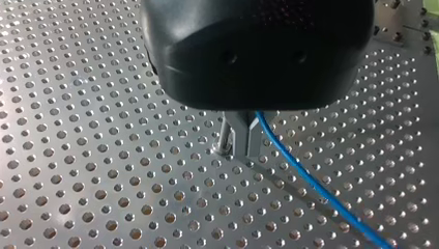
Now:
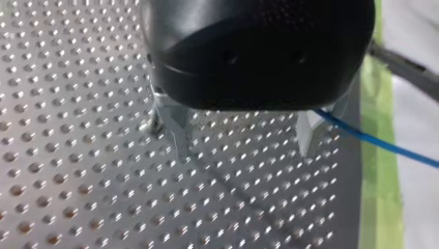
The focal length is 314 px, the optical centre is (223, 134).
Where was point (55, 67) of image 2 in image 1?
[127, 103]
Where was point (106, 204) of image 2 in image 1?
[190, 231]
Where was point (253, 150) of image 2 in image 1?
[327, 159]
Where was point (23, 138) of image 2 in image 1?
[109, 175]
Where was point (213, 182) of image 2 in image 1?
[291, 197]
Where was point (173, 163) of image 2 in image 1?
[247, 181]
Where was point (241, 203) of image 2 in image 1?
[323, 217]
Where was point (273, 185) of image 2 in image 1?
[356, 194]
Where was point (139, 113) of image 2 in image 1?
[208, 137]
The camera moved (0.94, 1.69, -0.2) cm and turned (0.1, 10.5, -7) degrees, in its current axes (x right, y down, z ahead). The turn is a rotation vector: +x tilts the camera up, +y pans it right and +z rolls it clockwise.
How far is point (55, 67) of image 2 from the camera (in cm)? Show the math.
Match in image 1: (127, 103)
Lens distortion: small
Without the rotation = (127, 103) rotated by (-0.1, -10.5, 7) degrees = (65, 85)
Disparity in y = 85 - 67 = 18 px
Pixels from centre = 85 - 134 = -49 px
Depth = (focal length * move down - pixels from centre * move ahead) / disparity = (314 * 1.69 - (-49) * (-0.2)) / 18 = (530.66 - 9.8) / 18 = 520.86 / 18 = 28.9 cm
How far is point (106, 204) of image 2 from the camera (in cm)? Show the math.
Match in image 1: (190, 231)
Lens distortion: small
Without the rotation = (190, 231) rotated by (-0.1, -10.5, 7) degrees = (118, 227)
Disparity in y = 227 - 204 = 23 px
Pixels from centre = 227 - 134 = 93 px
Depth = (focal length * move down - pixels from centre * move ahead) / disparity = (314 * 1.69 - 93 * (-0.2)) / 23 = (530.66 - (-18.6)) / 23 = 549.26 / 23 = 23.9 cm
